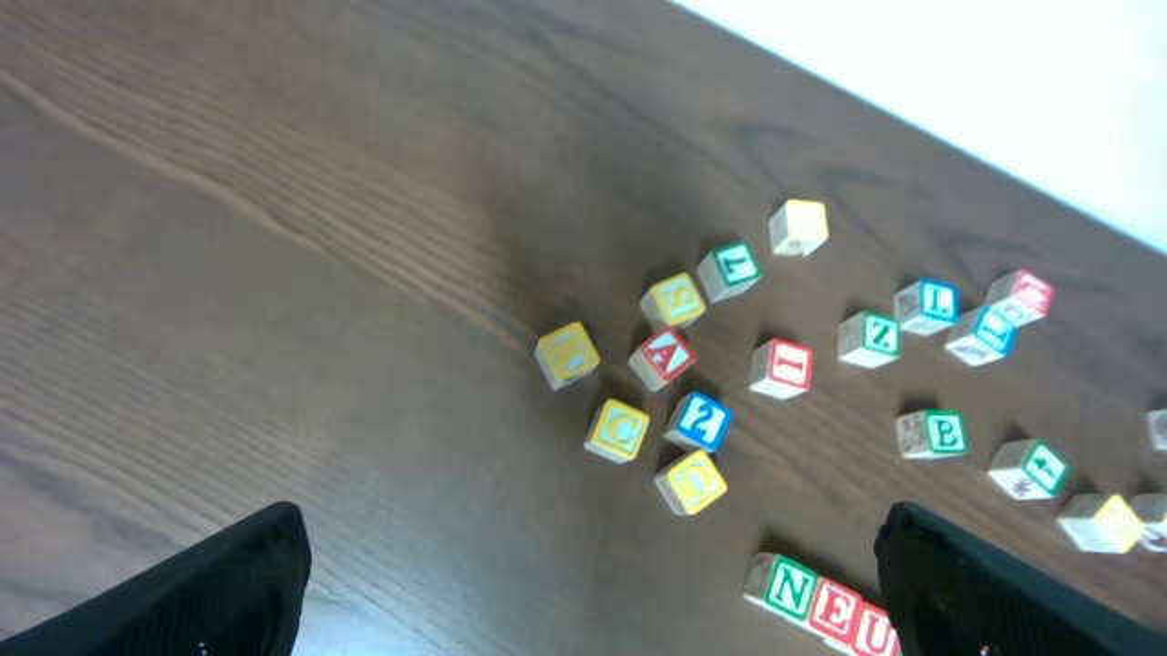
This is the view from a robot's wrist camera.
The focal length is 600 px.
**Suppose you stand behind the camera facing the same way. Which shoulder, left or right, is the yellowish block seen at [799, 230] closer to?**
right

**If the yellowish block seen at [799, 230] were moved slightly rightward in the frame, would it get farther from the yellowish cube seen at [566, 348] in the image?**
yes

